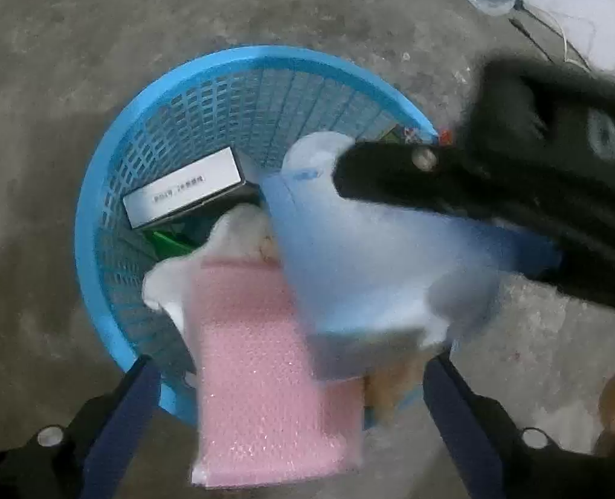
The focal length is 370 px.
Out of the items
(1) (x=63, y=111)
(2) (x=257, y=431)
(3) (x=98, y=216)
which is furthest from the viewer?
(1) (x=63, y=111)

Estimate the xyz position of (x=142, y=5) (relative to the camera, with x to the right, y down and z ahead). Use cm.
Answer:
(-23.5, -36.5, 42.2)

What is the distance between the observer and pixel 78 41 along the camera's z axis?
0.39 m

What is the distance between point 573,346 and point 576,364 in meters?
0.04

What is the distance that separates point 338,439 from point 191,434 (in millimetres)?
291

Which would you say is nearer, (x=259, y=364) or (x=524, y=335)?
(x=259, y=364)

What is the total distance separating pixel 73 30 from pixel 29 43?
2.88 inches

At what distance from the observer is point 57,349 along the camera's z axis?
0.32m

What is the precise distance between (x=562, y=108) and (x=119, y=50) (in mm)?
524

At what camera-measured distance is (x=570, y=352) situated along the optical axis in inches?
19.61

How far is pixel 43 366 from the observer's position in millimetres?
307

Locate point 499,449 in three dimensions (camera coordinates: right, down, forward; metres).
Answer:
(0.041, 0.041, 0.062)

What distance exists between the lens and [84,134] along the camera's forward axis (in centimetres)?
36.6

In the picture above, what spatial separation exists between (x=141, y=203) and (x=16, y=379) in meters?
0.29

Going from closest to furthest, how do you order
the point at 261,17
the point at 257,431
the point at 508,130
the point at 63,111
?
1. the point at 508,130
2. the point at 257,431
3. the point at 63,111
4. the point at 261,17

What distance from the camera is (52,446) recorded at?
5.6cm

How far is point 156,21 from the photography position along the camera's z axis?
1.383ft

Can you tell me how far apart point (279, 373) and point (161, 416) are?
0.29m

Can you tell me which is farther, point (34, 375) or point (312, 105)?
point (34, 375)

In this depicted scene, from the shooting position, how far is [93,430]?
2.52 inches

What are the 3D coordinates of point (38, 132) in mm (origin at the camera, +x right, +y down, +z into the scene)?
(-325, -149, 350)

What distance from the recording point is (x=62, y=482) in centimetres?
4.8
